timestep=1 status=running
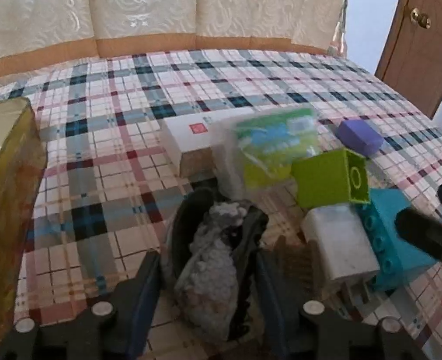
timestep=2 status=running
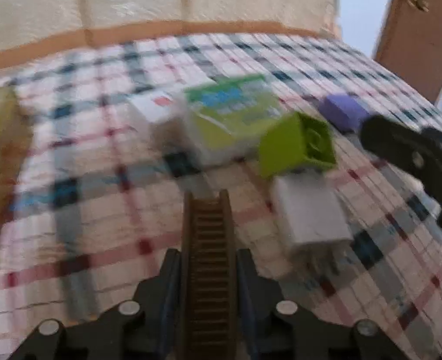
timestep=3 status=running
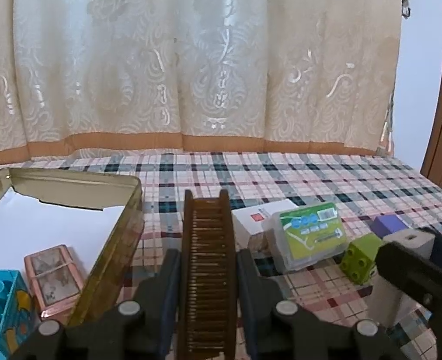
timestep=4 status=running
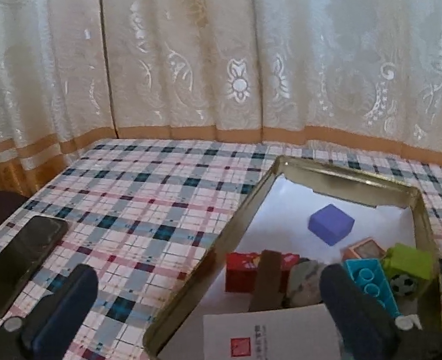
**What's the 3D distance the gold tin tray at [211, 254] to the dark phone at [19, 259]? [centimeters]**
23.8

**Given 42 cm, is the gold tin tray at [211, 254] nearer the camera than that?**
yes

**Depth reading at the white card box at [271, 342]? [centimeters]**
12.3

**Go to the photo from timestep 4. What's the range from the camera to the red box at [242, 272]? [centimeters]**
20.3

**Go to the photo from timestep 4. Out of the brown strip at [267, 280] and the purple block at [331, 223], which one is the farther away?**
purple block

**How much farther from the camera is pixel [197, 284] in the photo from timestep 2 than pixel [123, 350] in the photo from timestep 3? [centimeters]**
4.7

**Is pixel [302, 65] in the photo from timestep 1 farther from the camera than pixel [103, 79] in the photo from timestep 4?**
no

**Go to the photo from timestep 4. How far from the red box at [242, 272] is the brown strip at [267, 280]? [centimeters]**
3.4

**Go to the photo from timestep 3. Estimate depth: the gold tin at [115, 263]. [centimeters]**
17.8

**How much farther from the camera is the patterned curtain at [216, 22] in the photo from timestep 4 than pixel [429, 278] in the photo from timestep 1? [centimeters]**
24.1

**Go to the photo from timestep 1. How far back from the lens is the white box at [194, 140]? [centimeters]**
17.8

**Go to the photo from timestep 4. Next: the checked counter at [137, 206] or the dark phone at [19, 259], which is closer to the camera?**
dark phone

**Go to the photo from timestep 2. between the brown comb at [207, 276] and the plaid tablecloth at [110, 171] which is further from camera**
plaid tablecloth

